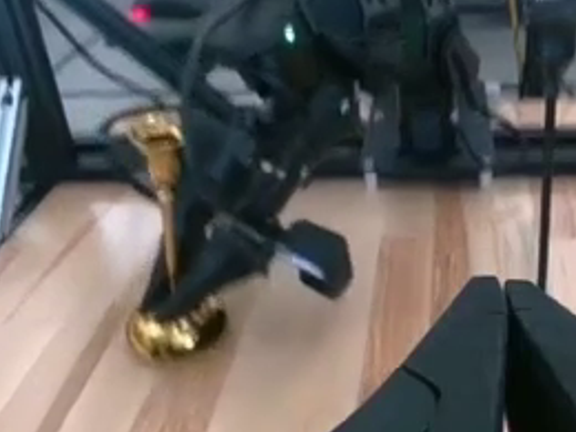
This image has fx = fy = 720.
Q: please estimate depth for the spot at pixel 506,242
Tell me briefly.
A: Roughly 22.2 in from the viewpoint.
Q: Tell me if the spot at pixel 501,140 is nearer to the camera than 20 in. Return a boolean.
A: False
Q: please estimate depth for the spot at pixel 178,200
Tell me briefly.
A: Looks like 19.0 in.
Q: What's the z-distance of the spot at pixel 404,176 from the camera? Tell me briefly.
A: The camera is 25.8 in from the spot at pixel 404,176.
Q: What is the depth value of the spot at pixel 410,331? Tell me briefly.
A: The spot at pixel 410,331 sits about 19.4 in away.
Q: Work out how far the spot at pixel 191,65 is from the camera's viewpoint. Tell me briefly.
A: 18.2 in or so.
Q: Give me the range from the camera to the spot at pixel 255,317. Tell me briefly.
A: The depth is 20.9 in.
